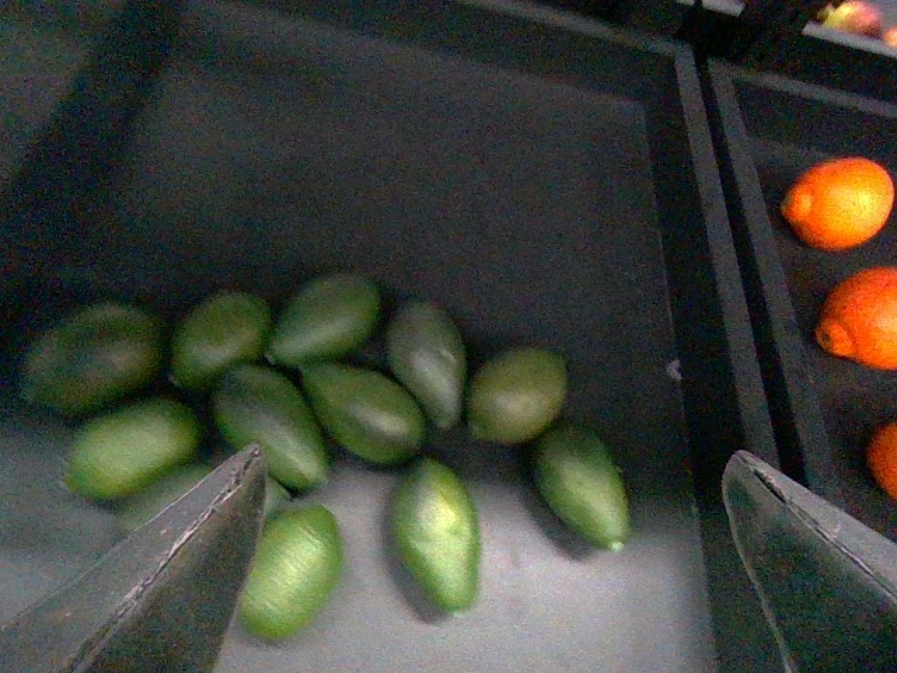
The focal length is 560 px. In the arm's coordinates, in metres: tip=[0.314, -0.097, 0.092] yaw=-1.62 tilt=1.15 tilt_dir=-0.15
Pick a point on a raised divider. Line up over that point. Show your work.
Raised divider: at (715, 281)
Where the gripper would land: (348, 654)
Gap right in the image ~ 0.277 m
Gap up in the image ~ 0.284 m
Image right, in the arm's axes = (cos(yaw), sin(yaw)) = (cos(-1.62), sin(-1.62)) = (-0.049, -0.999)
Image up, in the arm's axes = (-sin(yaw), cos(yaw)) = (0.999, -0.049)
Move = gap right * image right + gap up * image up = 0.277 * (-0.049, -0.999) + 0.284 * (0.999, -0.049) = (0.270, -0.291) m
Goal = tip + move = (0.314, -0.097) + (0.270, -0.291) = (0.584, -0.388) m
Distance to move = sqrt(0.270**2 + (-0.291)**2) = 0.397 m
Lined up before the move (within 0.02 m)? 0.397 >= 0.02, so no
